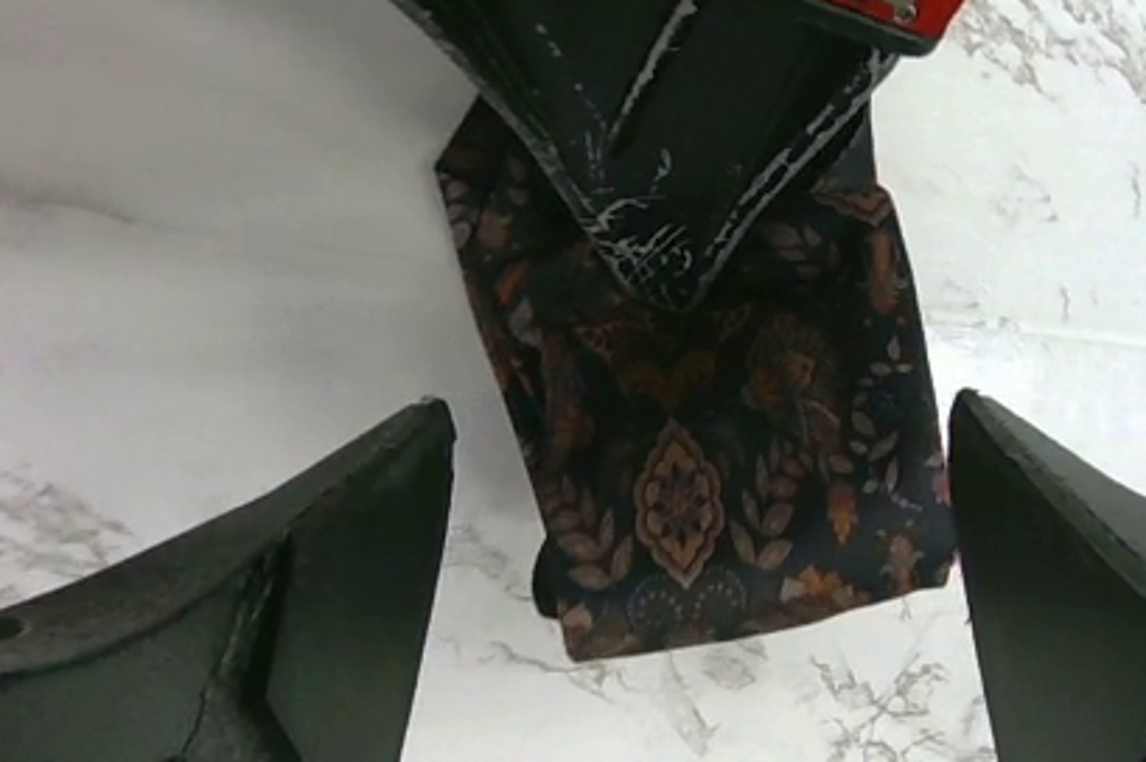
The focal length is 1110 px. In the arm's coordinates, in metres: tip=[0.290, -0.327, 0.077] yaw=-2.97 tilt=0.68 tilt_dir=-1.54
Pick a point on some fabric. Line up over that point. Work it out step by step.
Fabric: at (732, 458)
Spot straight below the gripper: (679, 366)
Gap right in the picture ≈ 0.008 m
Gap up in the picture ≈ -0.014 m
Picture right, in the arm's axes = (cos(yaw), sin(yaw)) = (cos(-2.97), sin(-2.97)) = (-0.985, -0.171)
Picture up, in the arm's axes = (-sin(yaw), cos(yaw)) = (0.171, -0.985)
Move = gap right × picture right + gap up × picture up = 0.008 × (-0.985, -0.171) + (-0.014) × (0.171, -0.985) = (-0.010, 0.012) m
Goal = tip + move = (0.290, -0.327) + (-0.010, 0.012) = (0.280, -0.315) m
Length of the move = √((-0.010)² + 0.012²) = 0.016 m
Lined up already (within 0.02 m)? 0.016 < 0.02, so yes
